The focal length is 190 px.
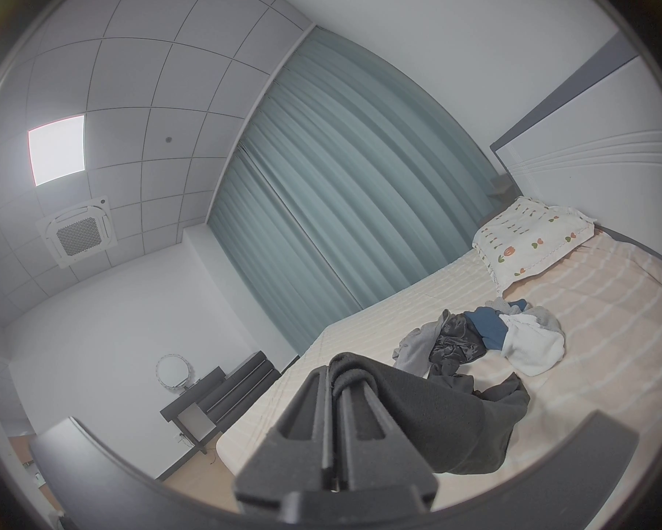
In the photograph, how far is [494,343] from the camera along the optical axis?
37.2 centimetres

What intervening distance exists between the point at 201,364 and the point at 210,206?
8.107 feet

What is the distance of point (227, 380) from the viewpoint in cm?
209.0

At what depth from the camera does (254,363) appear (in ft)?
8.10

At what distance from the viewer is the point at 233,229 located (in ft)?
8.78

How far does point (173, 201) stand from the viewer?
81.57 inches

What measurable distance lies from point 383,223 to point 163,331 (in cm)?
321.5

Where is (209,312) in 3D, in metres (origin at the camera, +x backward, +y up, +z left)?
(-2.683, -0.766, 1.974)

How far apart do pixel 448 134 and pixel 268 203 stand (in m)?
1.95

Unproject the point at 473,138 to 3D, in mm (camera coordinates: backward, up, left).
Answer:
(-1017, 916, -1033)

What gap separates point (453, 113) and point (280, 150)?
1.66 meters

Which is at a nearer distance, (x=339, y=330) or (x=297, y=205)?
(x=339, y=330)

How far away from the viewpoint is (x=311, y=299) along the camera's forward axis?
7.722 feet

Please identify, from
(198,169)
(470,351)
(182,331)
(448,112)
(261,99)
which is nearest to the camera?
(470,351)

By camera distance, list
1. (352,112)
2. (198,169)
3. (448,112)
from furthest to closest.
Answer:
(198,169) → (352,112) → (448,112)

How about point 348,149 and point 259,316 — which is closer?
point 348,149

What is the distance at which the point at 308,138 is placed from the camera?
164.1 cm

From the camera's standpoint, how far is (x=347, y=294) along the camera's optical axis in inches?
80.95

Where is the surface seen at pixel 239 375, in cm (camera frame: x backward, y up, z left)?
(-223.5, -153.5, 126.7)

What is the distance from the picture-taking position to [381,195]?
1.53 m

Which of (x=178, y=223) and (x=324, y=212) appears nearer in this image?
(x=324, y=212)

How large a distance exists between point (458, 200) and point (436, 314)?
1011 mm

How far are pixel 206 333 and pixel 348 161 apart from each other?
9.908ft
